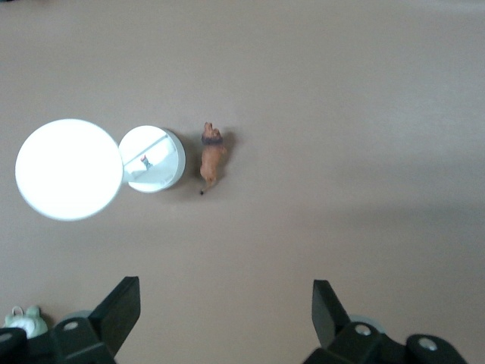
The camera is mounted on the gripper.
What's the straight-line gap from fingertip to the white container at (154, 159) in cm? 41.3 cm
What's the straight-line gap from fingertip to the lion statue in cm? 33.9 cm
